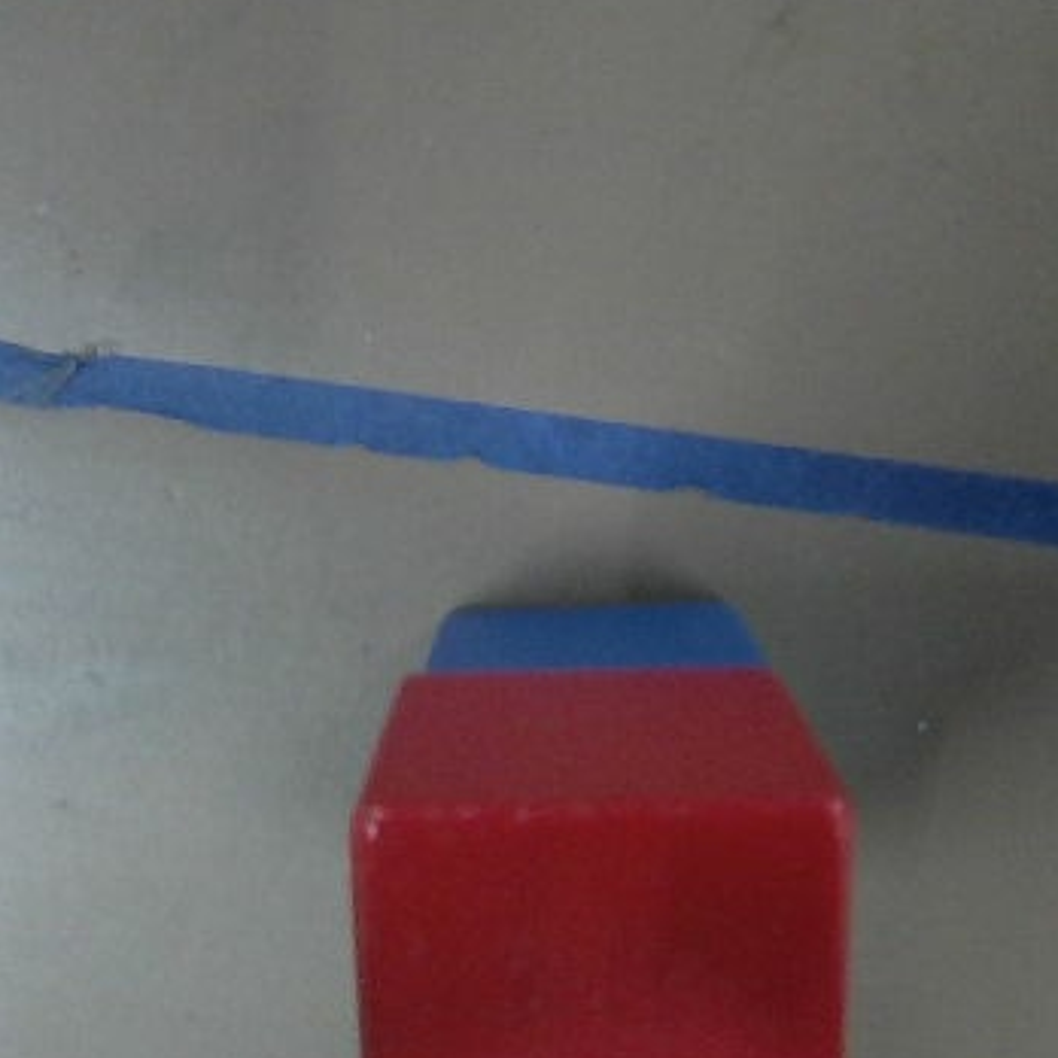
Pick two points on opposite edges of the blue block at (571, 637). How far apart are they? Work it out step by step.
Physical size ≈ 4.7 cm
Endpoints: (435, 640), (748, 634)
Apparent size = sqrt((748 - 435)^2 + (640 - 634)^2) = 313 px
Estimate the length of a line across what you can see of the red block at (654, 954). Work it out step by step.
Physical size ≈ 4.7 cm
Endpoints: (360, 954), (843, 954)
Apparent size = 843 - 360 = 483 px
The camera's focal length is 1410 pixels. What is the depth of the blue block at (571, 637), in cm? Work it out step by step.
Distance = focal length * physical size / apparent size = 1410 * 4.7 / 313 = 21.2 cm
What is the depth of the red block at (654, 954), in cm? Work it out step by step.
Distance = focal length * physical size / apparent size = 1410 * 4.7 / 483 = 13.7 cm
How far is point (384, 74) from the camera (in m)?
0.211
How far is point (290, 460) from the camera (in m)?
0.227
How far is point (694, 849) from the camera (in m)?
0.136
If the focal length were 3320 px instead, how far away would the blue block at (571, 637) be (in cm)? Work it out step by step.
Distance = focal length * physical size / apparent size = 3320 * 4.7 / 313 = 49.9 cm
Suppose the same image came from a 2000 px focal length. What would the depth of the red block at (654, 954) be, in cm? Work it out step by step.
Distance = focal length * physical size / apparent size = 2000 * 4.7 / 483 = 19.5 cm
